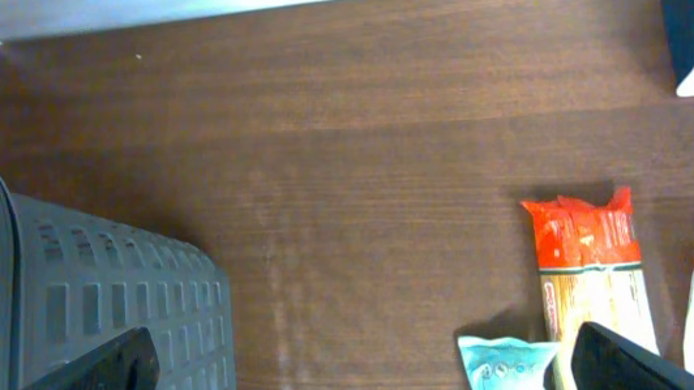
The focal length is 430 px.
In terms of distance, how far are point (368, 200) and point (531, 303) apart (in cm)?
18.2

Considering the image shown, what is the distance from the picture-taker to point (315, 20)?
0.48 metres

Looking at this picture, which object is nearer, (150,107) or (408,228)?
(408,228)

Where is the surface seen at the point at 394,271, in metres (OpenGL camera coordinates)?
(0.047, -0.075, -0.412)

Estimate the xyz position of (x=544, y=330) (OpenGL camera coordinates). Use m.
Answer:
(0.180, -0.123, -0.373)

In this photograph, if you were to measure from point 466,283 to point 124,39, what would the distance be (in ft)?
1.61

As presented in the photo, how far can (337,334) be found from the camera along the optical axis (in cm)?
41.5

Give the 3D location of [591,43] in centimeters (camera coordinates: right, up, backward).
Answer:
(24.1, 14.9, -40.4)

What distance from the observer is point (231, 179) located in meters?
0.47

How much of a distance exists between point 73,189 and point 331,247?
0.32 meters

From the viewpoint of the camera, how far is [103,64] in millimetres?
533

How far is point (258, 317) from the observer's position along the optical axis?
0.44m

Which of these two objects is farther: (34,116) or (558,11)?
(34,116)

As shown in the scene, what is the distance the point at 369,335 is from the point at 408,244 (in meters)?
0.10

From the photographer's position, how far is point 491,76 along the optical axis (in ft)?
1.38

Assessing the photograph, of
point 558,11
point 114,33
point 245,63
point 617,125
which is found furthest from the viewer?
point 114,33

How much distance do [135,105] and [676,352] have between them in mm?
610

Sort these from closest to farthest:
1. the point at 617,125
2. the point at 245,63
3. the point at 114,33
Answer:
the point at 617,125 → the point at 245,63 → the point at 114,33

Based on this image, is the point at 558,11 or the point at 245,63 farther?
the point at 245,63

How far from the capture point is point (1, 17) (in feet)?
1.74

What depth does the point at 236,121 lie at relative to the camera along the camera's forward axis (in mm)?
479

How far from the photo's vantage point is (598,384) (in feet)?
0.27

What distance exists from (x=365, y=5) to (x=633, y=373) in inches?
18.18
